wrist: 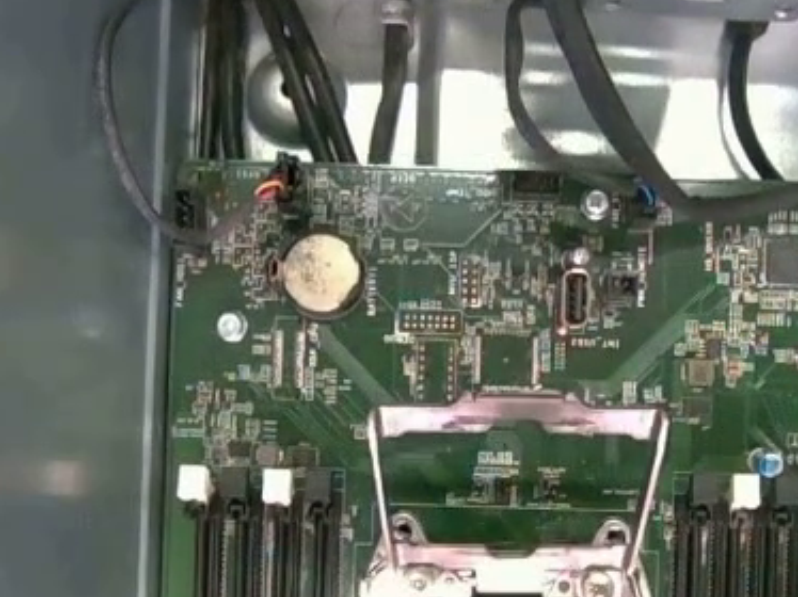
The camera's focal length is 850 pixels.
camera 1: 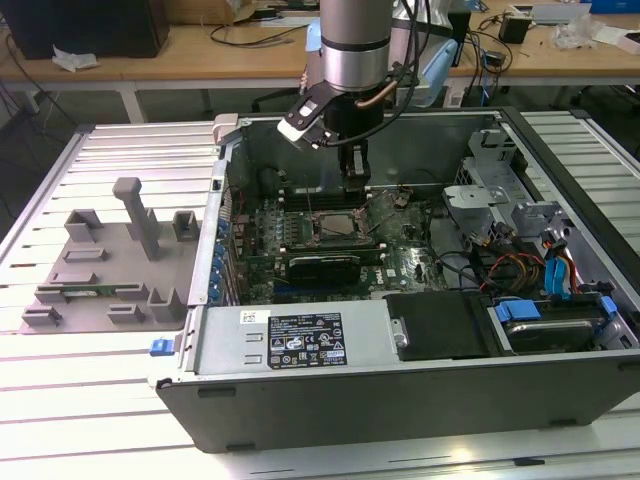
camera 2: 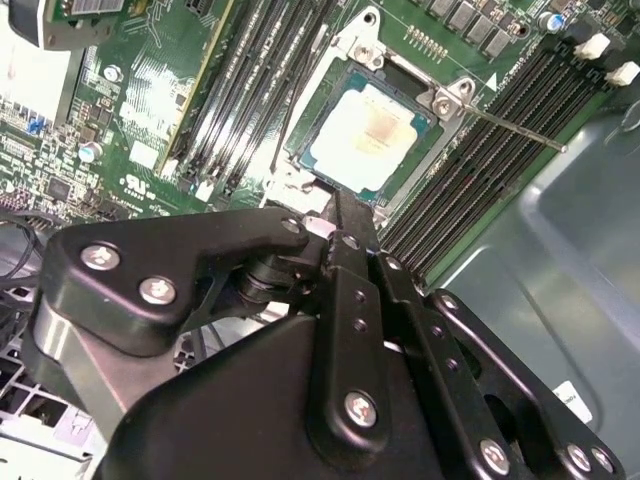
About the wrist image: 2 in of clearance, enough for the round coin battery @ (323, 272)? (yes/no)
yes
